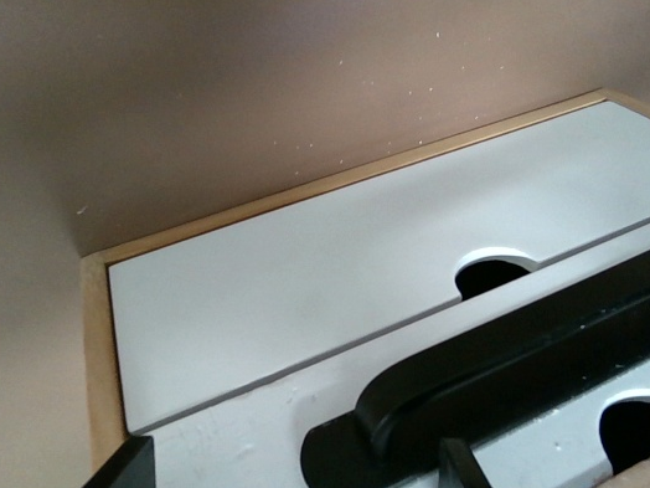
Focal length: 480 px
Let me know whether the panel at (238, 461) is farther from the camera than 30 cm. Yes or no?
No

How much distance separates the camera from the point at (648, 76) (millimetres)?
342 mm

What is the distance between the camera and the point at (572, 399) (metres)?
0.181 m

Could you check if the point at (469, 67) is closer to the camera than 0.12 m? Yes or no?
No

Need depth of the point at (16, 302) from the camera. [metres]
0.244 m

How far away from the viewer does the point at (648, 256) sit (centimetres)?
19.5 cm

